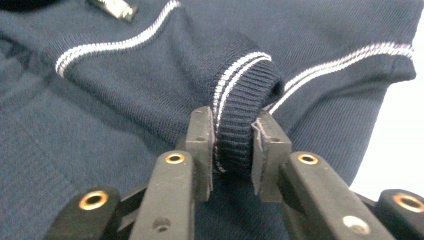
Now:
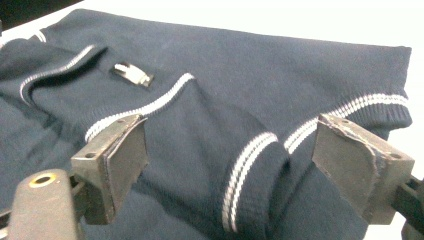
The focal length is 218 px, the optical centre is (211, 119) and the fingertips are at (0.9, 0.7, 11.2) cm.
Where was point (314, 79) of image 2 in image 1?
[318, 25]
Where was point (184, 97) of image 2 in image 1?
[170, 27]
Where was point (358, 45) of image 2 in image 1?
out of view
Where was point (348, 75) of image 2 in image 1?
[356, 22]
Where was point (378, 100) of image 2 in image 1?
[384, 50]
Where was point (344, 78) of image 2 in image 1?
[351, 25]
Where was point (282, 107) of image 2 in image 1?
[280, 53]
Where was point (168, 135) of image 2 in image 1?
[153, 69]
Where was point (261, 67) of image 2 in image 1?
[261, 9]
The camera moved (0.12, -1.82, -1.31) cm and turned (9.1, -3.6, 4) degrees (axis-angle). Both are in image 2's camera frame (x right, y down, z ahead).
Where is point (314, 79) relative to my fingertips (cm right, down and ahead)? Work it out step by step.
Same point in image 1: (318, 25)
Lens distortion: small
With the camera's turn undone = (318, 25) rotated by (-9.1, 3.6, -4) degrees = (323, 54)
Parallax in y = 54 - 79 = -25 px
Pixels from centre = 54 - 119 = -65 px
Depth = (focal length · move down - pixels from centre · move ahead) / parallax = (218 · (-1.82) - (-65) · (-1.31)) / (-25) = (-396.76 - 85.15) / (-25) = -481.91 / (-25) = 19.3 cm
Right of the camera = (x - centre x) · depth / focal length = (314 - 211) · 19.3 / 218 = 9.1 cm
Down from the camera = (y - centre y) · depth / focal length = (79 - 119) · 19.3 / 218 = -3.5 cm
From the fingertips = (right, down, depth) - fingertips = (9.1, -3.5, 19.3) - (0.9, 0.7, 11.2) = (8.2, -4.2, 8.1) cm
Is that point where the fingertips would close? no
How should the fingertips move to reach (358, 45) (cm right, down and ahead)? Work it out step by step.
Same point in image 1: out of view, so can't triangulate
Depth ≈ 20.5 cm
Right of the camera ≈ 14.0 cm
Down from the camera ≈ -7.1 cm
From the fingertips = (right, down, depth) - fingertips = (14.0, -7.1, 20.5) - (0.9, 0.7, 11.2) = (13.1, -7.8, 9.3) cm
Is that point where the fingertips would close? no
